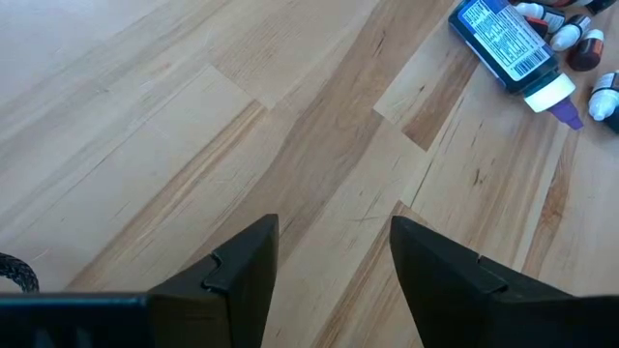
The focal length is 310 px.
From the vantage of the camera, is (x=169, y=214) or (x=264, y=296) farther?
(x=169, y=214)

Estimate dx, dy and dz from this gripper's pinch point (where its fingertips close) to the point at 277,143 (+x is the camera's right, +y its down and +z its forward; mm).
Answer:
(-29, -37, 62)

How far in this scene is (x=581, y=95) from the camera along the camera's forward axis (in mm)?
261

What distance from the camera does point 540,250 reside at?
197 mm

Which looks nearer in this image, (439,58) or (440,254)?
(440,254)

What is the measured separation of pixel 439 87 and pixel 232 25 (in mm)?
144

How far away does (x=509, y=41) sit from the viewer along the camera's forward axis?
214 millimetres

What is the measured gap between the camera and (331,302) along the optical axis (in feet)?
0.499

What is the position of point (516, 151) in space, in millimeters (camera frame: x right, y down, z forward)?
(145, -18, 219)

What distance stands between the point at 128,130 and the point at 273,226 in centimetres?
10.3

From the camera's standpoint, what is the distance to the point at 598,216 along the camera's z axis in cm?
22.1

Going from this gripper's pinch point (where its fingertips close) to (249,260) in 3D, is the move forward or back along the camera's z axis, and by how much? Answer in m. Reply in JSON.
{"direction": "back", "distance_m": 0.039}

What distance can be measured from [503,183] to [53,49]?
270mm

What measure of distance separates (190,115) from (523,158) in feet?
0.726

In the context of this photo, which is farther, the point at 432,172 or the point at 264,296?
the point at 432,172

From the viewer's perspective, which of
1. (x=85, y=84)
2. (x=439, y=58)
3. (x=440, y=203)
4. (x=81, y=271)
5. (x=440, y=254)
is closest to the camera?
(x=440, y=254)

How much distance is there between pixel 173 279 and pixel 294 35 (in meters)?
0.176

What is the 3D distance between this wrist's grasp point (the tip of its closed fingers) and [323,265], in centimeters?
5.4

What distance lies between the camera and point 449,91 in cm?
22.0

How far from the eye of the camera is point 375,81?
0.669 ft

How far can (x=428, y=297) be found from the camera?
0.265ft

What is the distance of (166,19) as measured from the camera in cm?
17.7

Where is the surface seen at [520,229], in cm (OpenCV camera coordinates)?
(13.4, 3.4, 19.8)

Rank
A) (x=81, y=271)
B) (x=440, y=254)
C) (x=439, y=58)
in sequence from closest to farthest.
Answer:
(x=440, y=254), (x=81, y=271), (x=439, y=58)

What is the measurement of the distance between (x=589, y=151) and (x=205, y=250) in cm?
28.7

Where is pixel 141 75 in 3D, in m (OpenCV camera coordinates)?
(-0.089, -0.053, 0.162)

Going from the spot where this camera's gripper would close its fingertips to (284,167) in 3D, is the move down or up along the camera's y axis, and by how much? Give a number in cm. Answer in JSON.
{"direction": "up", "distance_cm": 2.4}
